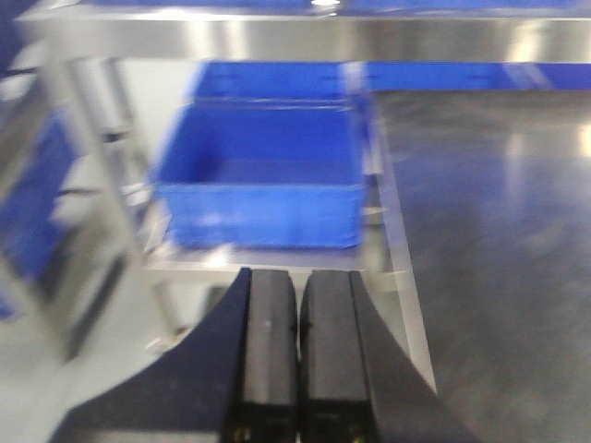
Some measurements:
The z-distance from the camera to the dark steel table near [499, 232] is 0.425 metres.
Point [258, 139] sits 1.085 metres from the camera.
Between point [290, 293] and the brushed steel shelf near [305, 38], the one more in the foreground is point [290, 293].
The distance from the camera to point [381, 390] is 0.075 metres.
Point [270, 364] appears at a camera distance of 0.086 metres.
